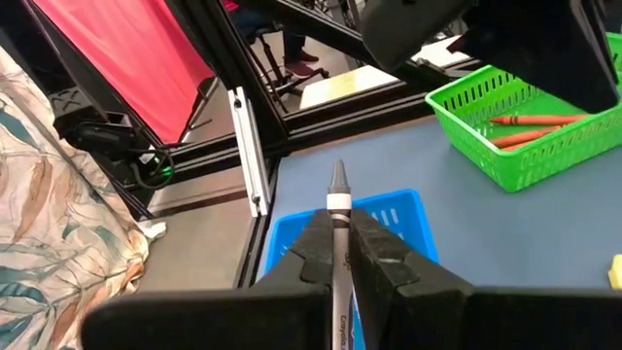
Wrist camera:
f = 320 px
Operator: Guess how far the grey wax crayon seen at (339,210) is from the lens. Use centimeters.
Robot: Along the camera's viewing axis, the grey wax crayon seen at (339,210) is 10.2 cm out.
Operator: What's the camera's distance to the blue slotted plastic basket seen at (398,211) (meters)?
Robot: The range from the camera to the blue slotted plastic basket seen at (398,211) is 0.231 m.
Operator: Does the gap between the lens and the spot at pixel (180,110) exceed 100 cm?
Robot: Yes
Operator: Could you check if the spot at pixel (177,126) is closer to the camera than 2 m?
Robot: No
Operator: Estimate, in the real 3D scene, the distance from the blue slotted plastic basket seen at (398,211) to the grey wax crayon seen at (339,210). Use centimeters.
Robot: A straight line from the blue slotted plastic basket seen at (398,211) to the grey wax crayon seen at (339,210) would be 14.1 cm long.
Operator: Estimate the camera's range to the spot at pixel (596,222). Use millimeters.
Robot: Along the camera's viewing axis, the spot at pixel (596,222) is 215 mm out.
